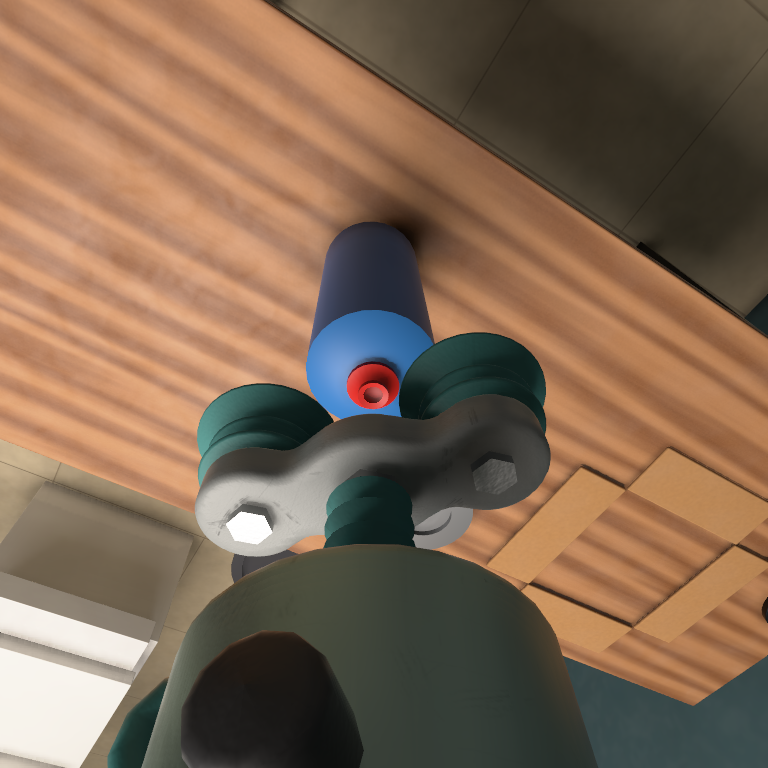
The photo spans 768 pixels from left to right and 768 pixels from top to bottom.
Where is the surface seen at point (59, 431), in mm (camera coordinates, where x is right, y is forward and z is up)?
(-301, 542, -44)

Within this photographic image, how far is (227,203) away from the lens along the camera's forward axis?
1.440 feet

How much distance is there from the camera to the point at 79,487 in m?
1.654

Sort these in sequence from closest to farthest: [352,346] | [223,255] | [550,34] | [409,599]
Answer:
[409,599] → [352,346] → [223,255] → [550,34]

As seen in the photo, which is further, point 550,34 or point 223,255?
point 550,34

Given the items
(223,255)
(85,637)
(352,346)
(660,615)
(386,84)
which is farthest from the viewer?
(85,637)

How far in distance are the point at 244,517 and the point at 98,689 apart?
1598mm

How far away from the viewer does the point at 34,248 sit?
17.83 inches

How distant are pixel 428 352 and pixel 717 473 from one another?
1.889ft

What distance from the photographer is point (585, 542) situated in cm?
63.4

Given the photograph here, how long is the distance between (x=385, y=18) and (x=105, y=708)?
65.62 inches

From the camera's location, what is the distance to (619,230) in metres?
1.312

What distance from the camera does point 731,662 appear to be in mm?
753

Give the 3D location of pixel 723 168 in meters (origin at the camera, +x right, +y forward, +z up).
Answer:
(0.727, 1.248, 0.461)

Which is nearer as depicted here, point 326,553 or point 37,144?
point 326,553

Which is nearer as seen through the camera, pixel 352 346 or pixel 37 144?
pixel 352 346

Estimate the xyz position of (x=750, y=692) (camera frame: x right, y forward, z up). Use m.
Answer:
(0.655, 1.042, -0.552)

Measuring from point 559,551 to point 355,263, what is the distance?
42.2 centimetres

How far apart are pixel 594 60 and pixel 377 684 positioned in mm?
1334

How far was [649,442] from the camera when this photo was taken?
1.855ft

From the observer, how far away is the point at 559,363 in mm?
518

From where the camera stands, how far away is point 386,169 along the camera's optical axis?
429mm

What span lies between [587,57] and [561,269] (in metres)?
0.892
